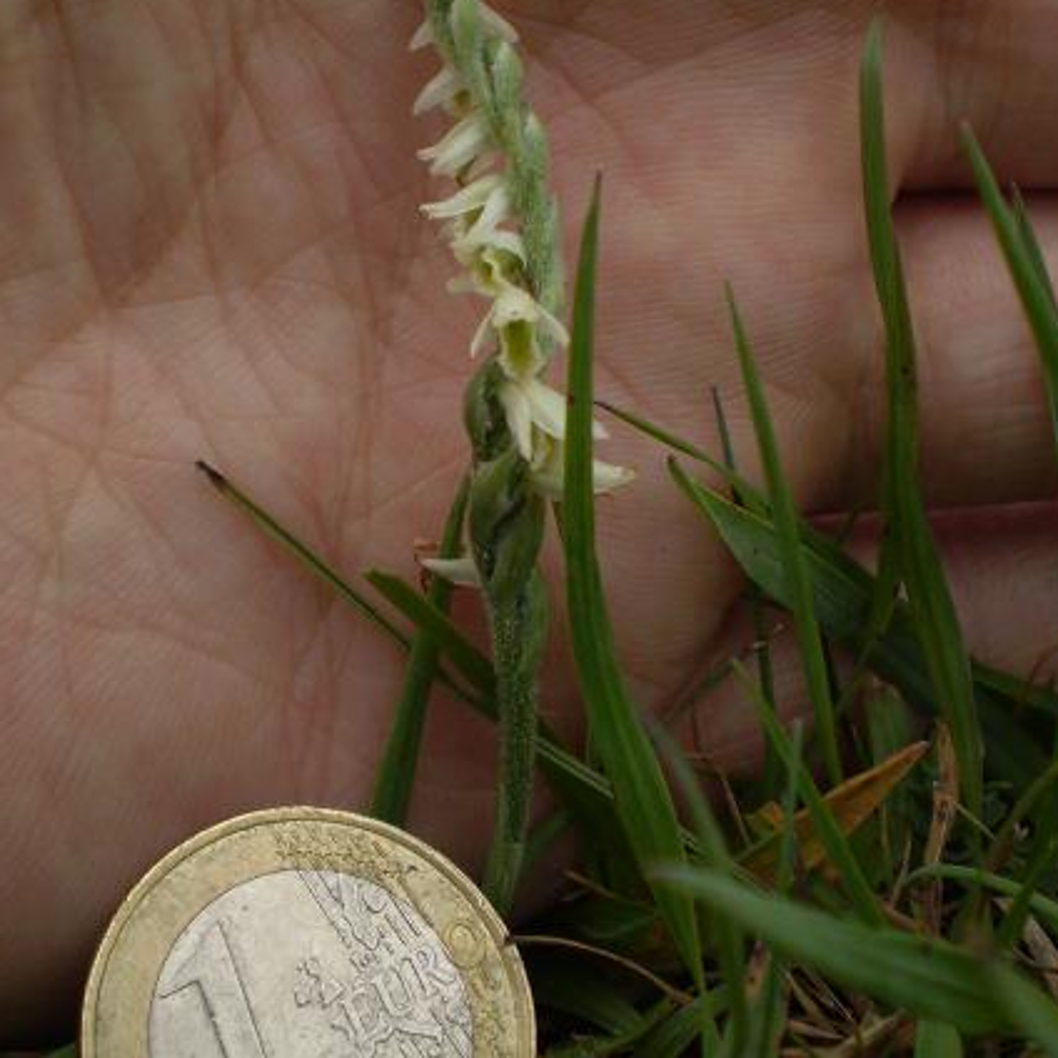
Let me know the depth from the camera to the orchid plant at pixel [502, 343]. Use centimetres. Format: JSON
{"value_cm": 12.5}
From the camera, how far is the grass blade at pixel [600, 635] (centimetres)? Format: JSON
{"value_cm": 12.7}
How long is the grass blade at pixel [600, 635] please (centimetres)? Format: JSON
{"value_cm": 3.8}
